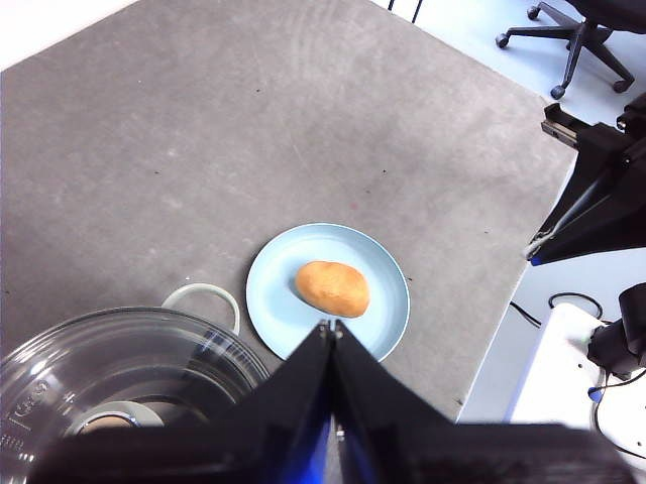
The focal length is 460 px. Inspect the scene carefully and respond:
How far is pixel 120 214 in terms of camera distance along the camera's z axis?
588 millimetres

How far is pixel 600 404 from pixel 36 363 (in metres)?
0.615

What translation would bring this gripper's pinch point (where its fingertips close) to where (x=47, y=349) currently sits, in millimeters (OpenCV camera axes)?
(-219, 56, 225)

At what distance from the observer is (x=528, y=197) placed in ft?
2.381

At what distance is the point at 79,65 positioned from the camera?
2.332 ft

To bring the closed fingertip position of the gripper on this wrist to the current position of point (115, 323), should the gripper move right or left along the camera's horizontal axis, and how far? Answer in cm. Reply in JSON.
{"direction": "left", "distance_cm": 17.8}

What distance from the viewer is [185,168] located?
0.644 m

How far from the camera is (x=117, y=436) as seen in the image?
0.183 feet

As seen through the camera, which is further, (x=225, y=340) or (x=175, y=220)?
(x=175, y=220)

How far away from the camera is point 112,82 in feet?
2.314

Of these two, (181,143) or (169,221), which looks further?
(181,143)

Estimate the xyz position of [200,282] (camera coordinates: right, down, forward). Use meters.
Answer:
(-0.159, 0.049, 0.559)

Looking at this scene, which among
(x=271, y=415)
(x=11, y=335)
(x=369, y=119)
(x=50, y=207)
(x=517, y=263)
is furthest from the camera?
(x=369, y=119)

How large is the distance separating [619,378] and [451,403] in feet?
0.812

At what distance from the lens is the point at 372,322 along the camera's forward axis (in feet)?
1.858

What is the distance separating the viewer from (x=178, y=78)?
735mm

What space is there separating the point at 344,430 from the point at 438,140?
71.8cm

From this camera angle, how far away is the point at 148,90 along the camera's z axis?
2.330 ft

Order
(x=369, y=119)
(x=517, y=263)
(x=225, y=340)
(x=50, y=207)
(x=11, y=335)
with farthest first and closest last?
1. (x=369, y=119)
2. (x=517, y=263)
3. (x=50, y=207)
4. (x=11, y=335)
5. (x=225, y=340)

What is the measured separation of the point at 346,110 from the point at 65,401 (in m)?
0.579

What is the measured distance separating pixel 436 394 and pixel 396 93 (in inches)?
20.49

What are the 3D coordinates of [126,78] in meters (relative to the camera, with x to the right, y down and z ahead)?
(-0.316, -0.255, 0.715)

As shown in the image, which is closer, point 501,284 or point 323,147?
point 501,284

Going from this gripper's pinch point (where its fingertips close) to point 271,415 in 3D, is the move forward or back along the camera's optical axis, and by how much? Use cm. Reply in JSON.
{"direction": "back", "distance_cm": 5.2}

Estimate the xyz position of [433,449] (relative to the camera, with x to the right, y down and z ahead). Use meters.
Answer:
(0.012, 0.024, 0.053)

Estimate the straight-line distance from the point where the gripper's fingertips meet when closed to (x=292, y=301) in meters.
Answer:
0.437

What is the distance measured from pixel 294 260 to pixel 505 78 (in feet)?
1.934
